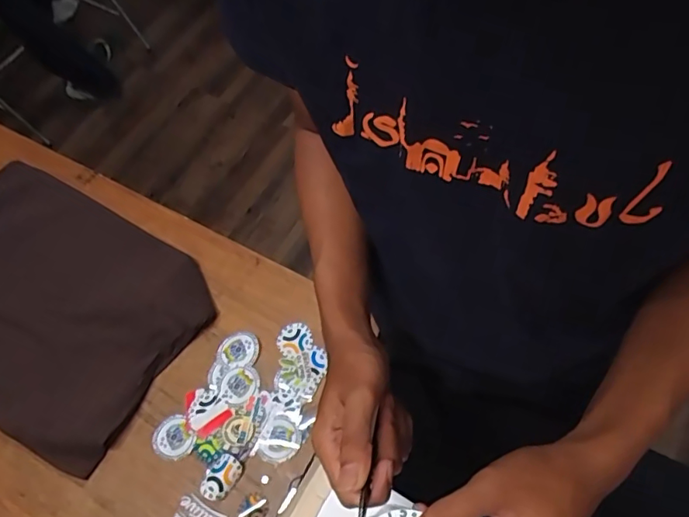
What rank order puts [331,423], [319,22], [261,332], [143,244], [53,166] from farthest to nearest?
1. [53,166]
2. [143,244]
3. [261,332]
4. [331,423]
5. [319,22]

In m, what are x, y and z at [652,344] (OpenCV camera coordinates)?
(0.225, 0.063, 0.357)

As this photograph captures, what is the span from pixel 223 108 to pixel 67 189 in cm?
125.8

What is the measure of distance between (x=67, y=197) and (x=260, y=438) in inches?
22.57

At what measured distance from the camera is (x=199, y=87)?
2.187 m

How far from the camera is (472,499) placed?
0.302 m

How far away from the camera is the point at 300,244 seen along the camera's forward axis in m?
1.750

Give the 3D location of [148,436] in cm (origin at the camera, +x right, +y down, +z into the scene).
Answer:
(-28.0, 25.6, 75.0)

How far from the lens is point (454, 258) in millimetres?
407

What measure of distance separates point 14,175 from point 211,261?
411mm

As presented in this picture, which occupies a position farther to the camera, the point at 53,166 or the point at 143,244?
the point at 53,166

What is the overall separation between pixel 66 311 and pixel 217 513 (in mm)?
414

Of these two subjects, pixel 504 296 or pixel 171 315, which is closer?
pixel 504 296

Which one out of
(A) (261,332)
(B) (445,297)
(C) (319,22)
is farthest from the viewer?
(A) (261,332)

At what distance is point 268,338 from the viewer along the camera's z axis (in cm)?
78.2

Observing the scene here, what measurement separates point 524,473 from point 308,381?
0.468m

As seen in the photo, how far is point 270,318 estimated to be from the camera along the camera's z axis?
0.795 metres

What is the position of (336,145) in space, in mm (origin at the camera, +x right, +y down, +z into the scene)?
(-6, -88, 395)

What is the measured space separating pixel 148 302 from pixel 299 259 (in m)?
0.889

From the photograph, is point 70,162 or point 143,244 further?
point 70,162

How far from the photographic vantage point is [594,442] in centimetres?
31.6

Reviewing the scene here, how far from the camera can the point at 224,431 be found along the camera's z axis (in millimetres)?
721

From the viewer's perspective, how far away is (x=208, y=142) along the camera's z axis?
2.024m
